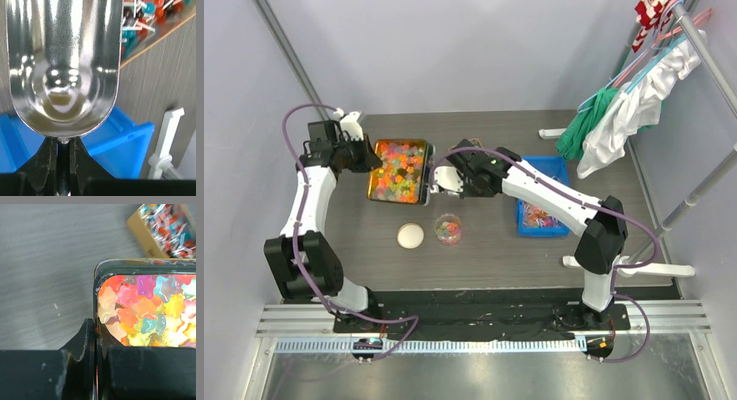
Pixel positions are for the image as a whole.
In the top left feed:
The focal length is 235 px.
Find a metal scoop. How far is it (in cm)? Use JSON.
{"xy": [63, 46], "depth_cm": 11.5}
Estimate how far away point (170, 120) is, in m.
0.499
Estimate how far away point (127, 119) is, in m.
0.301
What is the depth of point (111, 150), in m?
0.404
